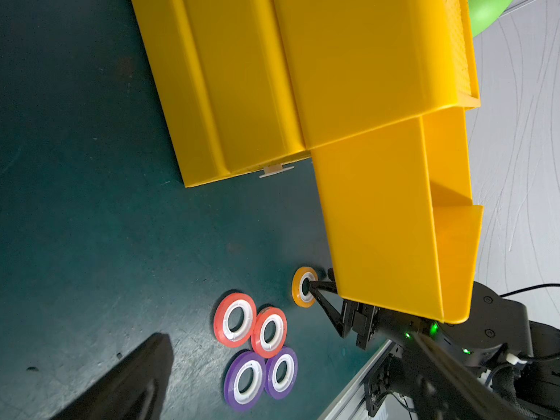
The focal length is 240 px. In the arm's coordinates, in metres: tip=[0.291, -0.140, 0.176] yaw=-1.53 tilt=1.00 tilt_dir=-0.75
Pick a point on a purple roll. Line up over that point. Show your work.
Purple roll: at (240, 399)
Where the gripper would land: (144, 299)
Error right in the picture ≈ 0.102 m
Error up in the picture ≈ -0.109 m
Picture right, in the arm's axes = (cos(yaw), sin(yaw)) = (cos(-1.53), sin(-1.53)) = (0.041, -0.999)
Picture up, in the arm's axes = (-sin(yaw), cos(yaw)) = (0.999, 0.041)
Move = error right × picture right + error up × picture up = 0.102 × (0.041, -0.999) + (-0.109) × (0.999, 0.041) = (-0.105, -0.106) m
Goal = tip + move = (0.291, -0.140) + (-0.105, -0.106) = (0.186, -0.246) m
Length of the move = √((-0.105)² + (-0.106)²) = 0.149 m
Already lined up (within 0.02 m)? 0.149 ≥ 0.02, so no
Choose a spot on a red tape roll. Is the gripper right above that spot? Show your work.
Red tape roll: at (264, 348)
Where the gripper would land: (144, 299)
Error right in the picture ≈ 0.131 m
Error up in the picture ≈ -0.067 m
Picture right, in the arm's axes = (cos(yaw), sin(yaw)) = (cos(-1.53), sin(-1.53)) = (0.041, -0.999)
Picture up, in the arm's axes = (-sin(yaw), cos(yaw)) = (0.999, 0.041)
Move = error right × picture right + error up × picture up = 0.131 × (0.041, -0.999) + (-0.067) × (0.999, 0.041) = (-0.062, -0.134) m
Goal = tip + move = (0.291, -0.140) + (-0.062, -0.134) = (0.229, -0.274) m
Length of the move = √((-0.062)² + (-0.134)²) = 0.148 m
Lined up (within 0.02 m)? 0.148 ≥ 0.02, so no
